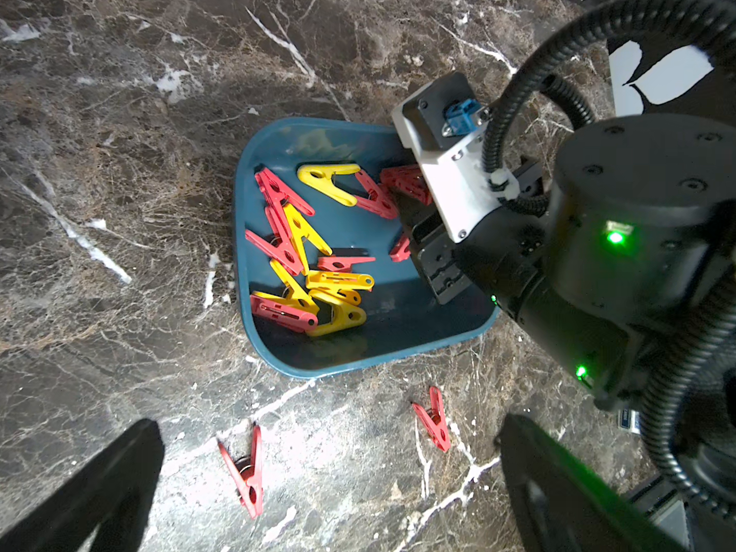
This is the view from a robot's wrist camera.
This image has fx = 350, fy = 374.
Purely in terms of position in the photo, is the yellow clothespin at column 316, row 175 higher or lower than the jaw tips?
Higher
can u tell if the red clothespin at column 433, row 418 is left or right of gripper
Right
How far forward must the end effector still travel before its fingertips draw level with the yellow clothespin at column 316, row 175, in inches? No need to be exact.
Roughly 9 in
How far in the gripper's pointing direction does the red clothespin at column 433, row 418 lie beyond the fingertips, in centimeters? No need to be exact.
Roughly 17 cm
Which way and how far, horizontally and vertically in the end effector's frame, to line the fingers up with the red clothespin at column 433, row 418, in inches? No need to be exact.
Right: 4 in; down: 9 in
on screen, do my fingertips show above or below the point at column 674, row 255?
Below
